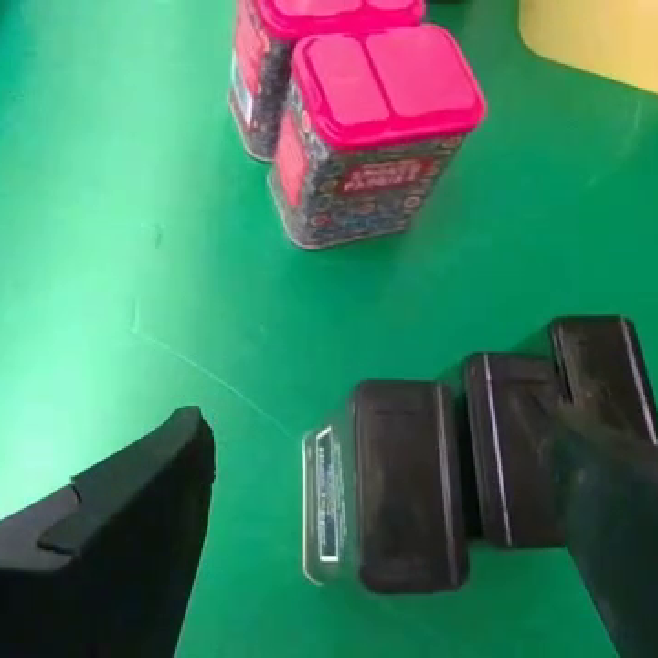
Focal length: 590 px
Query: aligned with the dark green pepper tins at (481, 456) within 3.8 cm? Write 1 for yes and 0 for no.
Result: 0
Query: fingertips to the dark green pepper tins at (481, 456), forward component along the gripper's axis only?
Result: Approx. 5 cm.
